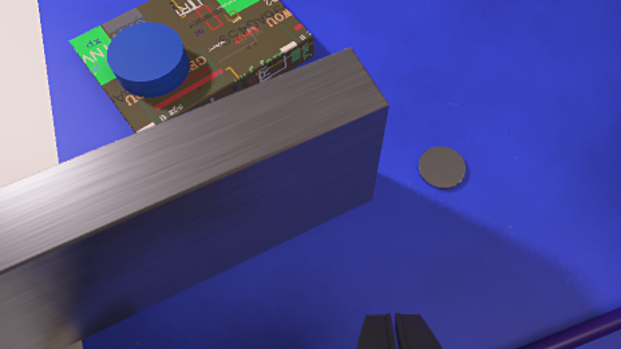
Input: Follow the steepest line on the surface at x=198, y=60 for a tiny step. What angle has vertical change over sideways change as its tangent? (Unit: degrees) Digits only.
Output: 0
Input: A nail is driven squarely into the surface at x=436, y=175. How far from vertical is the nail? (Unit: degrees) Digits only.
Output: 0
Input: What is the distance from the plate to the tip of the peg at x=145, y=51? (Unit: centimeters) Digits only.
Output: 1.1
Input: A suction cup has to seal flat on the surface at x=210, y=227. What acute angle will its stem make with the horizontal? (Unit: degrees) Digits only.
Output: 0
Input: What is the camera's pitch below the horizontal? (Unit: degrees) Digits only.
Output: 63
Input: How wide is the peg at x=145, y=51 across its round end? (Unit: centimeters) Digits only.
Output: 3.2
